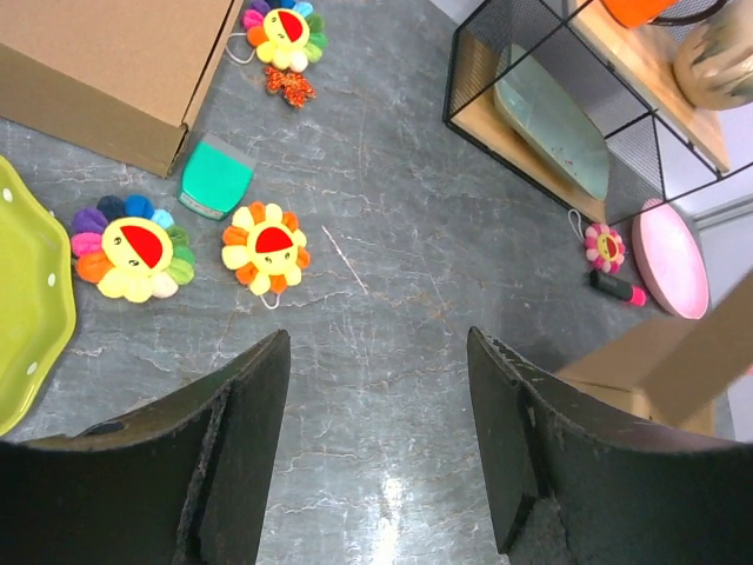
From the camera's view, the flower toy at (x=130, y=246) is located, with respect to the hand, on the left.
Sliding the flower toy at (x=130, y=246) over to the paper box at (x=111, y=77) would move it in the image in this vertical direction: up.
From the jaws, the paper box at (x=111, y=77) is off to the left as seen in the photo.
